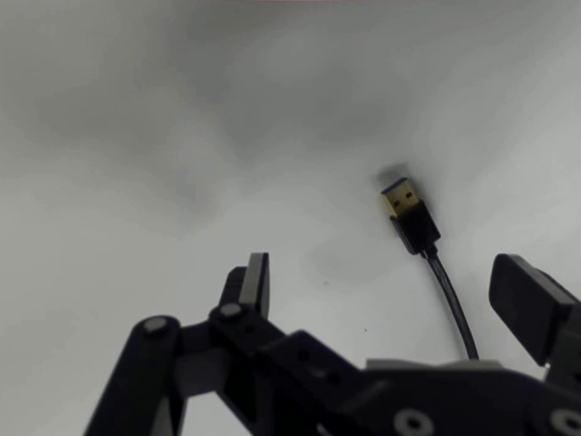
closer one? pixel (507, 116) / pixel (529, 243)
Pixel (507, 116)
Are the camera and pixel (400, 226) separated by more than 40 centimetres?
No
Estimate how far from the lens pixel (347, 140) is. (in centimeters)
16.2 centimetres
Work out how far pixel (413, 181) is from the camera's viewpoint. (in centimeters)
17.0 centimetres
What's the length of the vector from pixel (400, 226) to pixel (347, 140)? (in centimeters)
4.1 centimetres
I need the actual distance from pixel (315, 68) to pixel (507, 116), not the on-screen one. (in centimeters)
7.6 centimetres
